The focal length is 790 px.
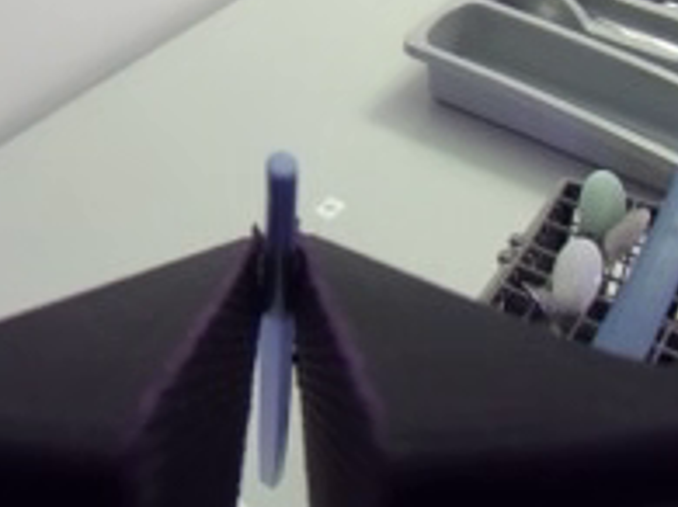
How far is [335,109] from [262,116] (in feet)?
0.20

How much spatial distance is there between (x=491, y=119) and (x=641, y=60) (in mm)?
126

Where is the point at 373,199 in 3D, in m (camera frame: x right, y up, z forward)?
(0.025, 0.038, 0.562)

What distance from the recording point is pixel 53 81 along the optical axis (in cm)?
65.1

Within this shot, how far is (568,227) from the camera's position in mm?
377

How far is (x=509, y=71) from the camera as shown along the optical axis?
0.64m

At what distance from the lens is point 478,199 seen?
55.4 cm

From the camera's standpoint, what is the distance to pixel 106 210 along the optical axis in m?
0.57

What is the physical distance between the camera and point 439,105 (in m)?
0.62

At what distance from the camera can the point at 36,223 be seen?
0.56 metres

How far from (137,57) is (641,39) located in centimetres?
46.3

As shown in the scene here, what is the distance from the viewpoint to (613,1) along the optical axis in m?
0.67

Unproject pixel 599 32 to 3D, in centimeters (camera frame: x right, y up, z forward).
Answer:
(22.7, 18.0, 63.3)

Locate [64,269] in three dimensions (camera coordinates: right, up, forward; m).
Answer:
(-0.190, -0.017, 0.531)

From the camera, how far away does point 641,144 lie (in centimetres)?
50.6

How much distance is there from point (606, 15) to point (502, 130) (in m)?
0.19

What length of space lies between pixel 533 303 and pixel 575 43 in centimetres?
31.5
